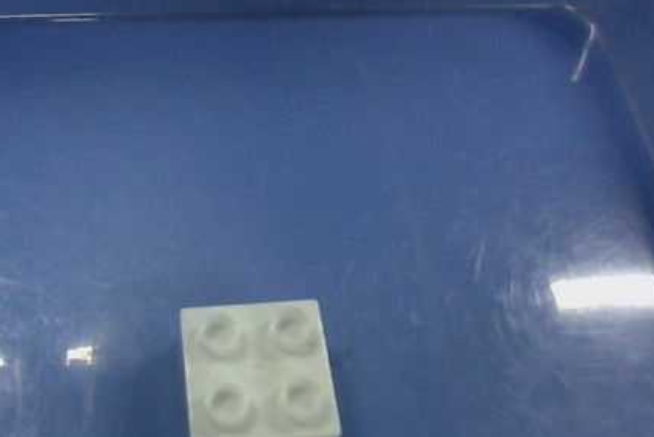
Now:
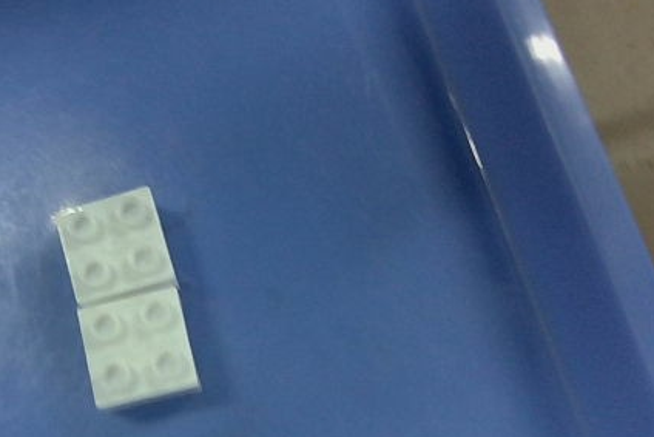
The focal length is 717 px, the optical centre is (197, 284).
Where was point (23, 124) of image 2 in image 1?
[147, 196]
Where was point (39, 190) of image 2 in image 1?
[151, 281]
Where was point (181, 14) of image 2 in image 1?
[365, 113]
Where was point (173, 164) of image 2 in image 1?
[336, 285]
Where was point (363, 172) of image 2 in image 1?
[593, 347]
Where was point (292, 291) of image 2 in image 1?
out of view
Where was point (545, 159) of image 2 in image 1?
out of view
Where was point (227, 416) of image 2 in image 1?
out of view
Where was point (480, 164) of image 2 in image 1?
out of view
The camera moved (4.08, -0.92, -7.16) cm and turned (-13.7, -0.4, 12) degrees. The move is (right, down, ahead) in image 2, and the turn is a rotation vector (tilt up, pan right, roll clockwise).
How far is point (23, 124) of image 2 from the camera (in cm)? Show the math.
Same point in image 1: (147, 196)
Lens distortion: small
With the camera's turn undone = (147, 196) rotated by (13.7, 0.4, -12) degrees = (112, 27)
Disparity in y = 27 - 124 = -97 px
Pixels from centre = 27 - 284 = -257 px
Depth = (focal length * move down - pixels from centre * move ahead) / disparity = (717 * (-0.92) - (-257) * (-7.16)) / (-97) = (-659.64 - 1840.12) / (-97) = -2499.76 / (-97) = 25.8 cm
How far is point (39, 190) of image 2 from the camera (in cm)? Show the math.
Same point in image 1: (151, 281)
Lens distortion: small
With the camera's turn undone = (151, 281) rotated by (13.7, 0.4, -12) degrees = (137, 117)
Disparity in x = 137 - 39 = 98 px
Pixels from centre = 137 - 197 = -60 px
Depth = (focal length * move right - pixels from centre * move ahead) / disparity = (717 * 4.08 - (-60) * (-7.16)) / 98 = (2925.36 - 429.6) / 98 = 2495.76 / 98 = 25.5 cm
